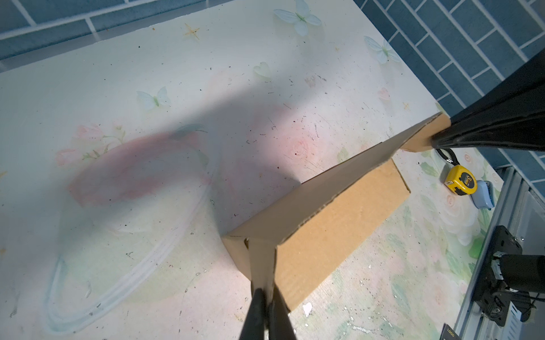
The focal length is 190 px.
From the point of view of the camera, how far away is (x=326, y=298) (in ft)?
0.937

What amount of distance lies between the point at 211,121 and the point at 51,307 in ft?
0.904

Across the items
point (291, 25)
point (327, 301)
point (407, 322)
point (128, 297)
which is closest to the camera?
point (128, 297)

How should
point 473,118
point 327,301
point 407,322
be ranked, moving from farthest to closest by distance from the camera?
point 407,322, point 327,301, point 473,118

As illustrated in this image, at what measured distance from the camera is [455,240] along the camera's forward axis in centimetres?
39.8

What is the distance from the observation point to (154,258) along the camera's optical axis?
237mm

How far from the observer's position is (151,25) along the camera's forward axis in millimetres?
320

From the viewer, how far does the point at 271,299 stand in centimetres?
8.3

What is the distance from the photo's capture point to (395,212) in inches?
14.50

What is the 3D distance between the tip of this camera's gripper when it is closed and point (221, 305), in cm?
18.4

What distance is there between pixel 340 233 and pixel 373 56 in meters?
0.526

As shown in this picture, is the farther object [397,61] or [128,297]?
[397,61]

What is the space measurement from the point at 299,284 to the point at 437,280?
39.3 centimetres

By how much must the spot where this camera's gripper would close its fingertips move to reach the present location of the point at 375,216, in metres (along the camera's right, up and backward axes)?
(0.091, 0.027, -0.062)

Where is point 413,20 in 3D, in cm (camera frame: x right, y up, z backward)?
(39.8, 41.4, -51.4)

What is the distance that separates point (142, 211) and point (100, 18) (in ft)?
0.982

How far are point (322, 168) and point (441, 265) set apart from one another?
296 mm

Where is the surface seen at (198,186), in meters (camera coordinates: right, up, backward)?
(-0.095, -0.002, -0.274)

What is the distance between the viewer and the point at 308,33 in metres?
0.431

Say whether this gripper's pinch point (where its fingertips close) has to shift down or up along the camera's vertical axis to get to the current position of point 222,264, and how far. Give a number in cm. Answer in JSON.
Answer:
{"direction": "down", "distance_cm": 4.8}

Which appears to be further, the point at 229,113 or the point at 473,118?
the point at 229,113

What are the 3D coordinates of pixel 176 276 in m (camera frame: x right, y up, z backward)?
(-0.110, -0.105, -0.239)

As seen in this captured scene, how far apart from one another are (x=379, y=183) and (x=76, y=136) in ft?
1.168

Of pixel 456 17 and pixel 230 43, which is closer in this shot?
pixel 230 43

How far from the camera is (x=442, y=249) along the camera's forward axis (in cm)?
38.0

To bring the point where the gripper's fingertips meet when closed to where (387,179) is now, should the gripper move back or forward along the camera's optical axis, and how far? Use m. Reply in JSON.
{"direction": "forward", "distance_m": 0.072}

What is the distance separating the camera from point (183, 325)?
0.747ft
